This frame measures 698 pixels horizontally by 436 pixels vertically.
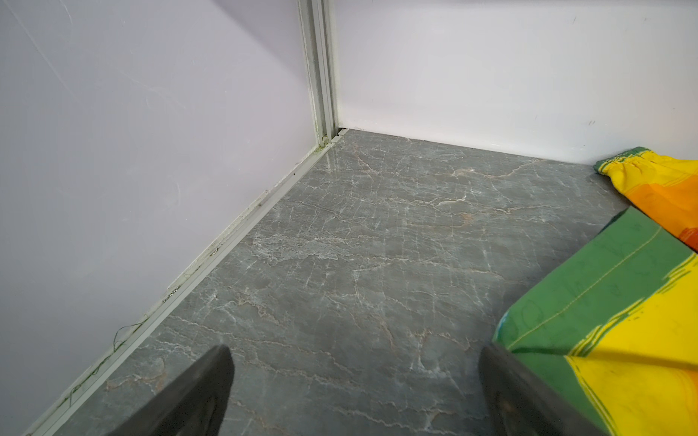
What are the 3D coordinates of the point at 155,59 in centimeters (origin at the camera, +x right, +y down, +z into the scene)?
(-17.1, -13.1, 22.4)

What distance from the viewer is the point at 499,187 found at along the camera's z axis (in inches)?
12.41

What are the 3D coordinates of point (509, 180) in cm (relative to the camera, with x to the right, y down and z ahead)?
(20.6, -4.5, 32.4)

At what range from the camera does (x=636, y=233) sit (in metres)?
0.201

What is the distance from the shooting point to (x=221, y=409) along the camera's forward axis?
0.069m

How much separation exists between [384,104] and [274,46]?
0.194 m

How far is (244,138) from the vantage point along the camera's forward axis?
329mm

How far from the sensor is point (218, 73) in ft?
0.923

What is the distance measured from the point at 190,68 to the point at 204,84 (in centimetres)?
1.8

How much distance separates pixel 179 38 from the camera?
0.783ft

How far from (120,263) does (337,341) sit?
206mm

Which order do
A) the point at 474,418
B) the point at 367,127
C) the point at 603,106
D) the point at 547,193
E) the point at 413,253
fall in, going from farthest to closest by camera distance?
the point at 367,127, the point at 603,106, the point at 547,193, the point at 413,253, the point at 474,418

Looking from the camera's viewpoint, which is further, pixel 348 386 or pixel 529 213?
pixel 529 213

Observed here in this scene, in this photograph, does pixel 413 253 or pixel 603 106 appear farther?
pixel 603 106

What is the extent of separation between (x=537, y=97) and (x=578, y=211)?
166mm

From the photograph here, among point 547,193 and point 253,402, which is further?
point 547,193

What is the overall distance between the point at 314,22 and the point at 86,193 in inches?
14.09

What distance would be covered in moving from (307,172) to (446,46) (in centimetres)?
26.0

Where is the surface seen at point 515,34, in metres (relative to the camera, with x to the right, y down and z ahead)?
(0.213, -0.220, 0.322)

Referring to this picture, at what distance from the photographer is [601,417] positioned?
136mm

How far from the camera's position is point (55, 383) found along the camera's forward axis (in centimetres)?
18.7

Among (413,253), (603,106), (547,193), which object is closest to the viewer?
(413,253)

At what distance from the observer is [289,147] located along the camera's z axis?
1.348ft
